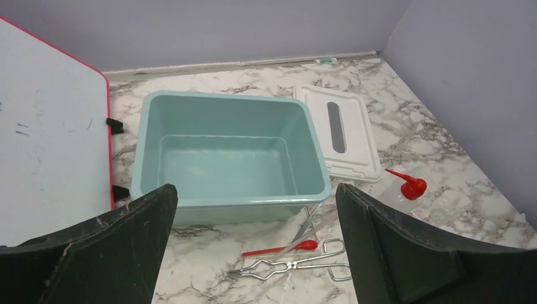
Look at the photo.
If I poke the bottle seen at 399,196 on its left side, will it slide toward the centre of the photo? no
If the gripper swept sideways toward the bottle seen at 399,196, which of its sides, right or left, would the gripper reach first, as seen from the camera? left
